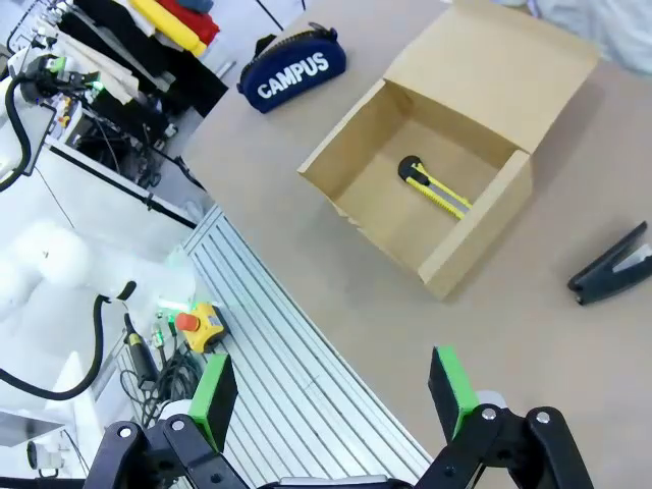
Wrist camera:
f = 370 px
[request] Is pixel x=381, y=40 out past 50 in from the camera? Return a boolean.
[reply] false
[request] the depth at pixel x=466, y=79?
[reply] 15.2 in
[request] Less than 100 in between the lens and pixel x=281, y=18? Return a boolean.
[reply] true
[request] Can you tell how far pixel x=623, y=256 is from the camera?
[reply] 12.9 in
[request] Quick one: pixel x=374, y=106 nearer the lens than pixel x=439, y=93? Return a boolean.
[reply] false
